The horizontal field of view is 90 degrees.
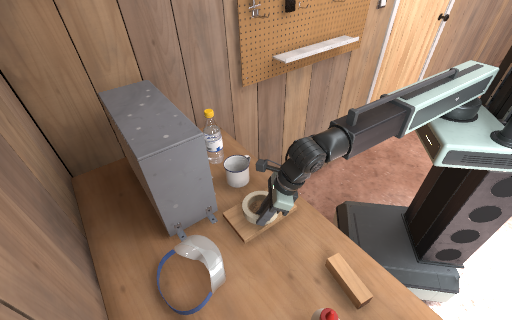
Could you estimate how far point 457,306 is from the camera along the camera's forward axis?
1.407m

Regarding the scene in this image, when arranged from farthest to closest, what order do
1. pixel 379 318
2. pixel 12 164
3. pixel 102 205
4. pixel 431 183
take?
1. pixel 431 183
2. pixel 102 205
3. pixel 379 318
4. pixel 12 164

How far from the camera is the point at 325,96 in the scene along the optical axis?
1736mm

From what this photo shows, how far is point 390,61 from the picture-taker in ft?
6.606

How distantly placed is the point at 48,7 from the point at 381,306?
3.842ft

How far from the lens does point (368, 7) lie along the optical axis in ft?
4.894

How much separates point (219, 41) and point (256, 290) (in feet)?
3.101

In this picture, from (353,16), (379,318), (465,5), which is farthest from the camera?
(465,5)

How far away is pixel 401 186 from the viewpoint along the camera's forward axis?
208.2cm

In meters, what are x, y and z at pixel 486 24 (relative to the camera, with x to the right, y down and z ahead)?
(2.541, -1.494, 2.841)

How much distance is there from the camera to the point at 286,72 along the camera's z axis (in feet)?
4.497

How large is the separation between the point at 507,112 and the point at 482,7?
2.553 meters

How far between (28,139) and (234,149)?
2.082 feet

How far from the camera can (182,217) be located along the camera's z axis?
736mm

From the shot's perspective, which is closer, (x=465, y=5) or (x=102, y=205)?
(x=102, y=205)

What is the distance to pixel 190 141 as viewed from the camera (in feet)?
2.012

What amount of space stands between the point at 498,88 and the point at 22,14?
1512 millimetres

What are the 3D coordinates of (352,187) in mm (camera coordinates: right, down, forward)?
(781, 223, 2085)

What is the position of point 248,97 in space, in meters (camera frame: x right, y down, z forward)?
(-0.039, -0.325, 1.338)

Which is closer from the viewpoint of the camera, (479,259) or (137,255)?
(137,255)

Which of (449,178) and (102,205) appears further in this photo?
(449,178)

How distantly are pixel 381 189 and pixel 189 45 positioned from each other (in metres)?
1.781

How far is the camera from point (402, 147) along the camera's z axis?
2.459 m
